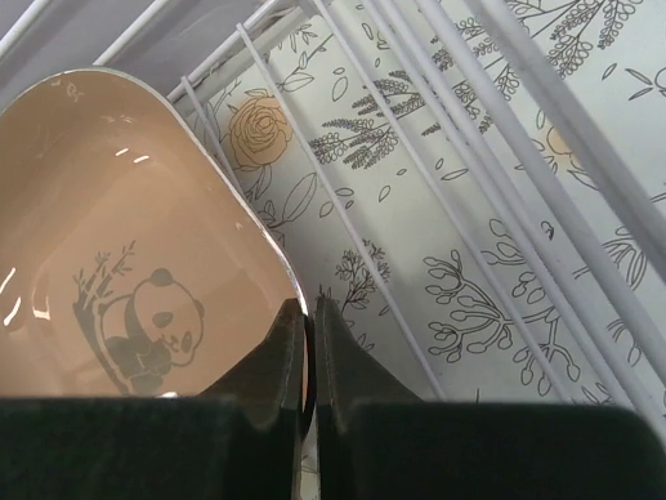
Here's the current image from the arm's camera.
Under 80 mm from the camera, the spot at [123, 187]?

No.

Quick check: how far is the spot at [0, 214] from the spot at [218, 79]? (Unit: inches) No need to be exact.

Approximately 4 in.

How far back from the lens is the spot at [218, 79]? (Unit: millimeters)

Approximately 195 mm.

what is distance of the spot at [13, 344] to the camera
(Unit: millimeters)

Approximately 197 mm.

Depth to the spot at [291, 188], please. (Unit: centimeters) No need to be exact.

Approximately 18 cm.

